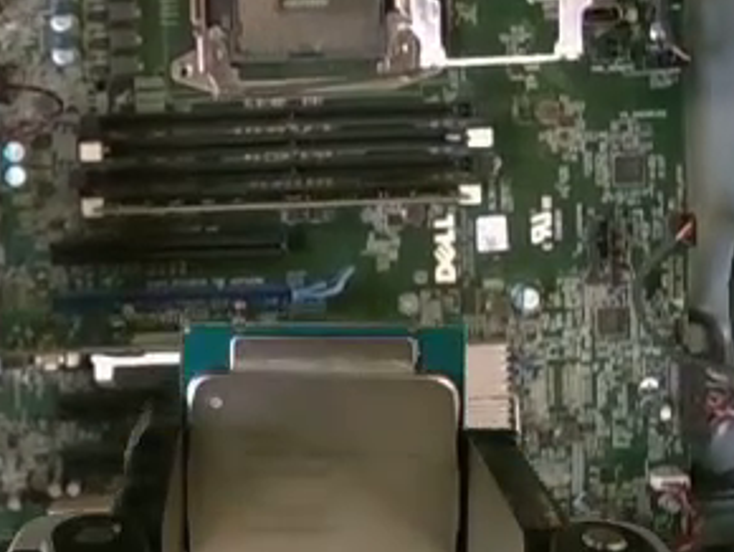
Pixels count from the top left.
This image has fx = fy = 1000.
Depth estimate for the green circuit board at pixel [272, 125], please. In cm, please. approx. 37.6 centimetres
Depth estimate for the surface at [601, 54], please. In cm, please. approx. 38.7 centimetres
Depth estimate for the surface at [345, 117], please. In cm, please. approx. 37.8 centimetres
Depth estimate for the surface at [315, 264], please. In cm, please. approx. 38.8 centimetres
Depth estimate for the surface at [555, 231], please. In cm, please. approx. 39.7 centimetres
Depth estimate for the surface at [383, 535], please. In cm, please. approx. 16.5 centimetres
